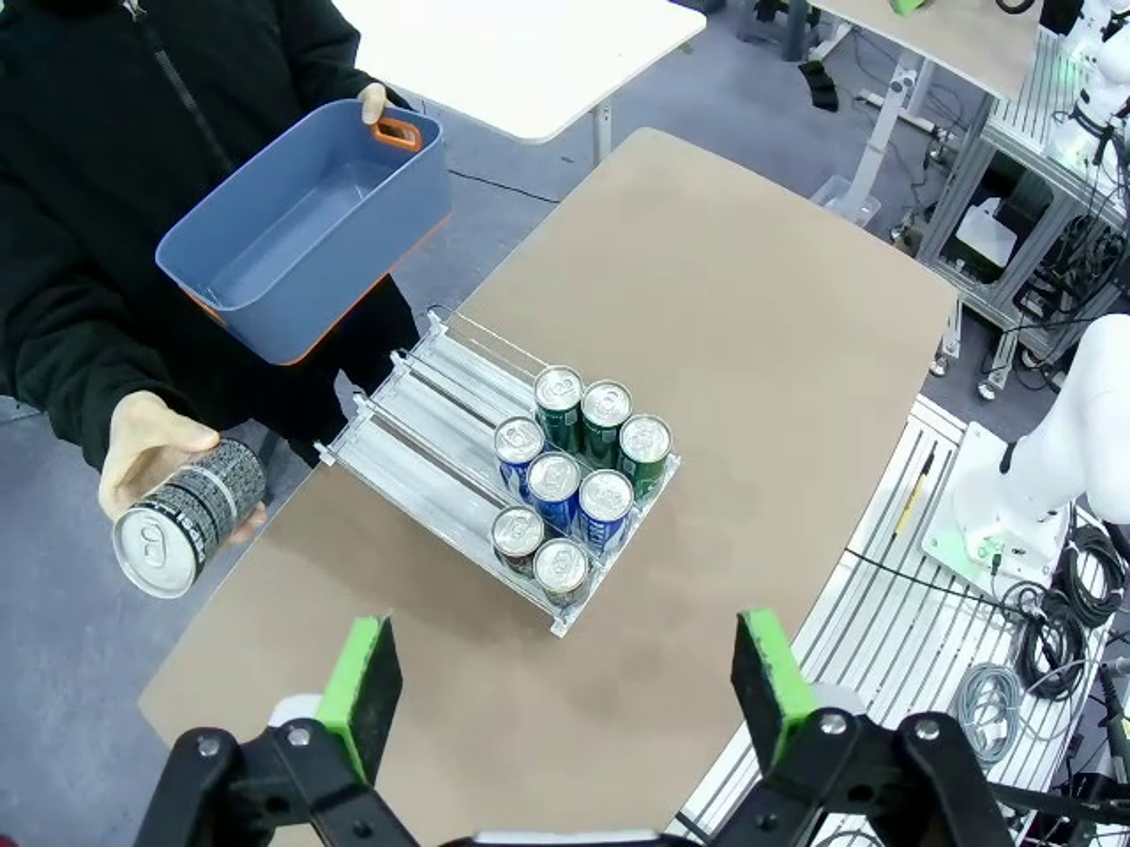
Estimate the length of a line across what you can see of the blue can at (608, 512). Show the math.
Real span ≈ 4.6 cm
Opposite edges: (580, 512), (629, 512)
Span in pixels = 629 - 580 = 49 px
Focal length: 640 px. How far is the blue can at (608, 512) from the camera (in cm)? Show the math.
Distance = focal length * real span / span in pixels = 640 * 4.6 / 49 = 60.1 cm
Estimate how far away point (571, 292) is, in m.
0.864
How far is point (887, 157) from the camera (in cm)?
221.7
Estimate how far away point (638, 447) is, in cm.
61.2
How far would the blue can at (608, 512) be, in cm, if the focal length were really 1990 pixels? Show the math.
Distance = focal length * real span / span in pixels = 1990 * 4.6 / 49 = 186.8 cm
